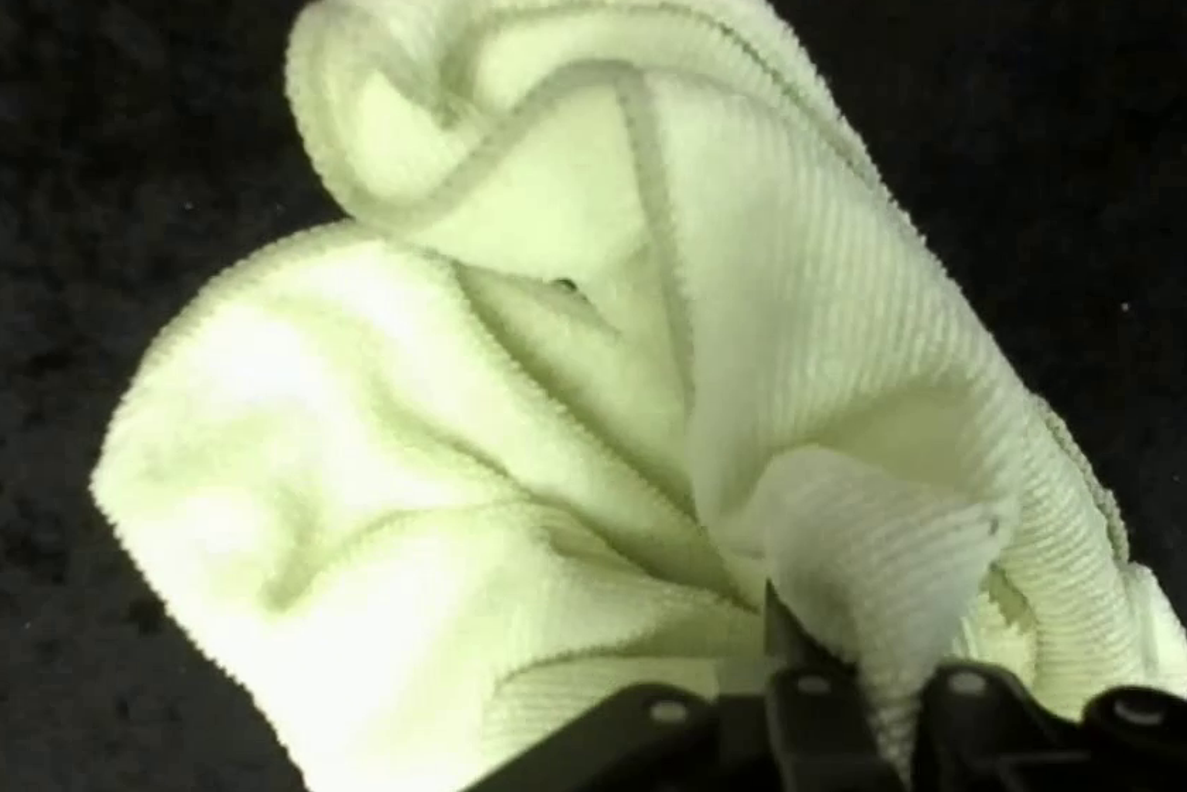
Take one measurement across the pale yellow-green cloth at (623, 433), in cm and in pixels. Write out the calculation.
Actual size ≈ 14.3 cm
Endpoints: (251, 693), (915, 231)
Size in pixels = √((915 − 251)² + (693 − 231)²) = 809 px
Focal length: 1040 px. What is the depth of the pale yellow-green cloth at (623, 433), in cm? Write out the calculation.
Depth = focal length × actual size ÷ size in pixels = 1040 × 14.3 ÷ 809 = 18.4 cm
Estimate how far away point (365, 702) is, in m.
0.185
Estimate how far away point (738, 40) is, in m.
0.166
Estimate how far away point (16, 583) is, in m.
0.222
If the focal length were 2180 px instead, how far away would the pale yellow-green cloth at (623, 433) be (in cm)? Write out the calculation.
Depth = focal length × actual size ÷ size in pixels = 2180 × 14.3 ÷ 809 = 38.5 cm
